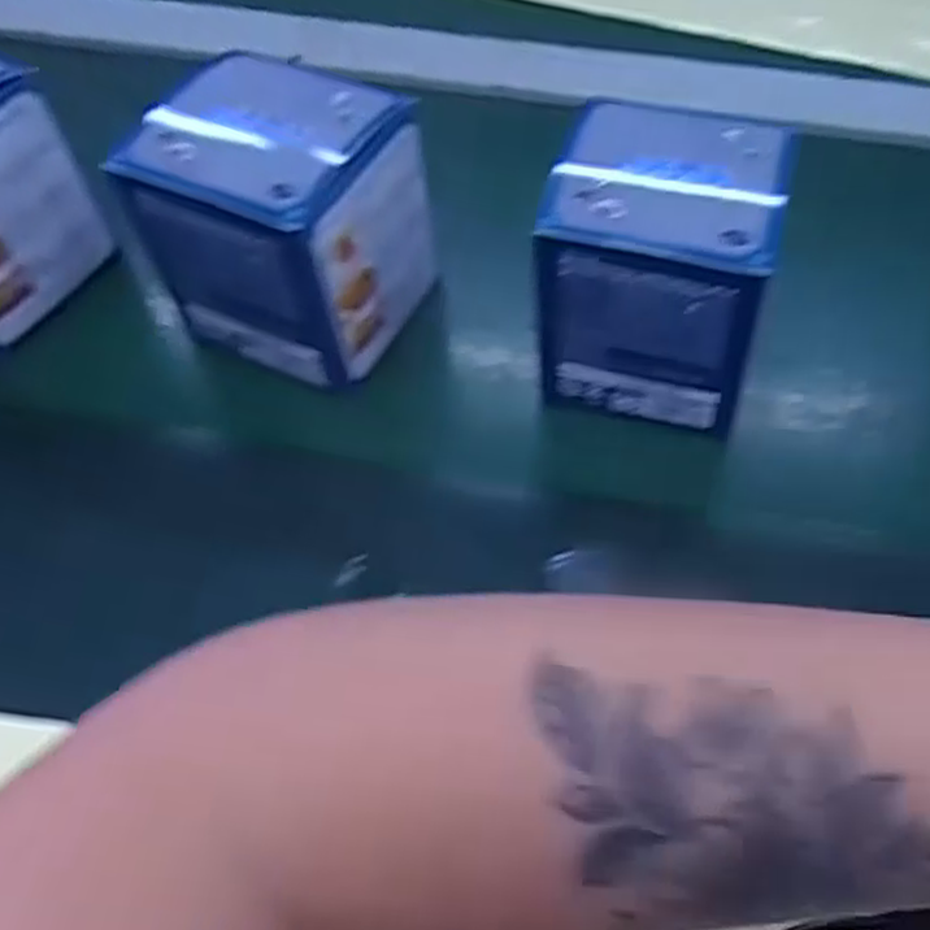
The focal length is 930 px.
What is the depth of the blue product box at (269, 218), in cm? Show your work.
Endpoints: (105, 171), (427, 173)
Real size ≈ 12.6 cm
Apparent size = √((427 - 105)² + (173 - 171)²) = 322 px
Depth = focal length · real size / apparent size = 930 · 12.6 / 322 = 36.4 cm
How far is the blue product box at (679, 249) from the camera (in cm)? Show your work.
Endpoints: (683, 112), (623, 417)
Real size ≈ 12.1 cm
Apparent size = √((683 - 623)² + (417 - 112)²) = 311 px
Depth = focal length · real size / apparent size = 930 · 12.1 / 311 = 36.2 cm
